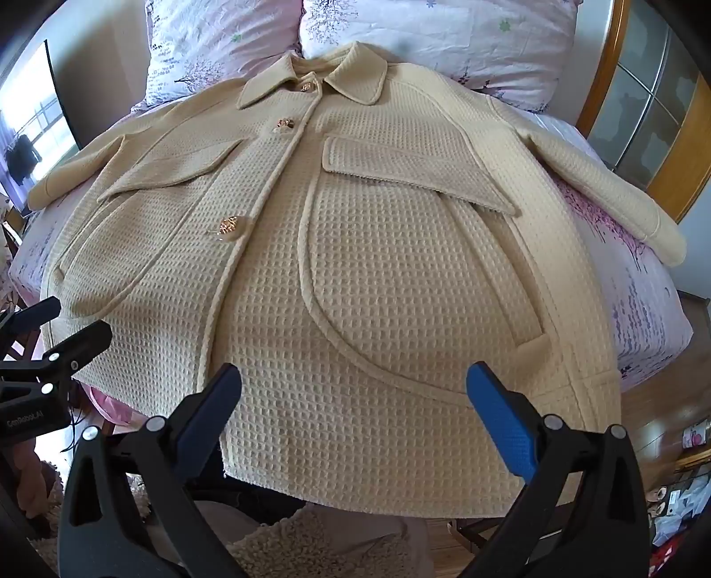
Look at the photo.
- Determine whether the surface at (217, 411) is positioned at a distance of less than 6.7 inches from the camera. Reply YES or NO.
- YES
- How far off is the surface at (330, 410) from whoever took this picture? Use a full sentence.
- The estimated depth of the surface at (330, 410) from the camera is 5.2 inches.
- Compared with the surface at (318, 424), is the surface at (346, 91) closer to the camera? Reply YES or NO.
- NO
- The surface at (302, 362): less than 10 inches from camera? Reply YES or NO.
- YES
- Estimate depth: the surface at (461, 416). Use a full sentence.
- From where the picture was taken, the surface at (461, 416) is about 4.9 inches away.
